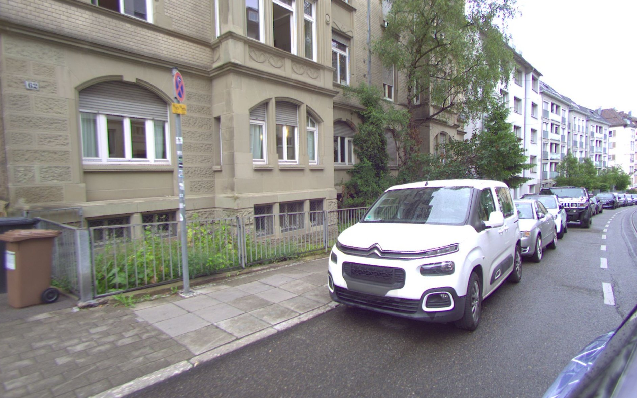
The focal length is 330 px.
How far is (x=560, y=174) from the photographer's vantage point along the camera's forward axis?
44.3 metres

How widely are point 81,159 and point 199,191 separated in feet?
9.04

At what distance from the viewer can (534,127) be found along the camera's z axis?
121 ft

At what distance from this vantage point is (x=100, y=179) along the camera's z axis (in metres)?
7.41

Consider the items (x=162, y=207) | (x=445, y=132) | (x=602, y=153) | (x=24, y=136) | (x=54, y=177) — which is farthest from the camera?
(x=602, y=153)

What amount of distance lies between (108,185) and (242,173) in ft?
10.2

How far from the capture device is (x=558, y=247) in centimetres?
970

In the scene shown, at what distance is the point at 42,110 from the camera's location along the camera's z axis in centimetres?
647

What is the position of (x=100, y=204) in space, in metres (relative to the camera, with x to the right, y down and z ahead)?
(-4.79, 0.12, 7.29)

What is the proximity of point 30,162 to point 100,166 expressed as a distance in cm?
121

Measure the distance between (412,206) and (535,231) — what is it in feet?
10.8

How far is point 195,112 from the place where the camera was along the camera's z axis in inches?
353

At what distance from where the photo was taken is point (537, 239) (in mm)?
7550

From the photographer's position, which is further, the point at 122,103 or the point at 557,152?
the point at 557,152

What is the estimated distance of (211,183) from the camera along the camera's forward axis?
9404 mm

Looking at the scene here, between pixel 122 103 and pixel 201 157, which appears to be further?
pixel 201 157

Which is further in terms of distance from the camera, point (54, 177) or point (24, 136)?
point (54, 177)

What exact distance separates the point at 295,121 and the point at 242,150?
2498 millimetres

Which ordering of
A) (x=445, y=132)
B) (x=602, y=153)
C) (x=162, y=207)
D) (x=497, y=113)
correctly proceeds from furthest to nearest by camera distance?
(x=602, y=153) > (x=497, y=113) > (x=445, y=132) > (x=162, y=207)

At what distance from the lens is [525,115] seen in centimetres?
3617

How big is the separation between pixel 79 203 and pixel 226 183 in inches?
132

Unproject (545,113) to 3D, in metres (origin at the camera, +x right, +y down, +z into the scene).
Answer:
(31.02, -11.25, 45.95)

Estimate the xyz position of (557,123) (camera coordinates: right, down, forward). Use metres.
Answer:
(36.12, -11.04, 50.84)
